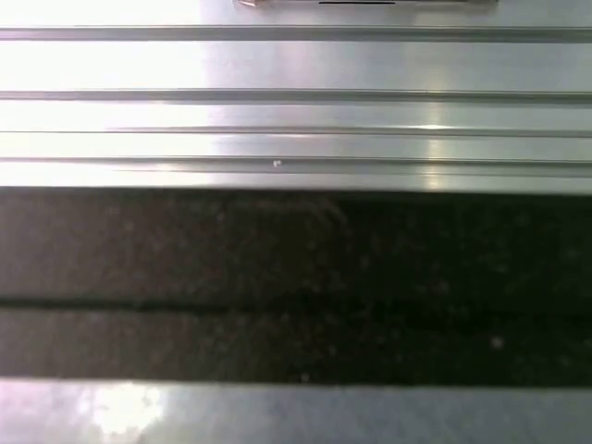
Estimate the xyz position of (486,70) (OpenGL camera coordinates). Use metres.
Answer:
(0.111, 0.091, -0.211)

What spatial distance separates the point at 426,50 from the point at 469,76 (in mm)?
29

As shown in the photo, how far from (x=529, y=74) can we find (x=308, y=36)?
130 mm

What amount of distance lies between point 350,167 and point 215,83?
0.304ft

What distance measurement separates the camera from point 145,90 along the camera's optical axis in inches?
8.39

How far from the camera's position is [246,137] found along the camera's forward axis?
211mm

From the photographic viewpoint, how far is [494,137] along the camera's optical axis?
0.687 ft

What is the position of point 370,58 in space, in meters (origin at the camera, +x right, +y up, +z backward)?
(0.044, 0.098, -0.213)

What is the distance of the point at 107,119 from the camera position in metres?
0.212

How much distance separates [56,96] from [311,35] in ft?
0.505

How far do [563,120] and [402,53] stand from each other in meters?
0.100

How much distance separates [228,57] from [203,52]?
0.015m

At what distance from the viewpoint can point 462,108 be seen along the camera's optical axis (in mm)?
210

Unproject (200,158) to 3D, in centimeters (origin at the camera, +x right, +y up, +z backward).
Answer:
(-5.4, 3.9, -21.1)

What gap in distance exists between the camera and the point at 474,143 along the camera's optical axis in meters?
0.209

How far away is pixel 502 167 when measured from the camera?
20.7 centimetres

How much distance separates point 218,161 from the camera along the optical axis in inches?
8.30

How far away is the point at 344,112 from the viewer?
0.211 metres
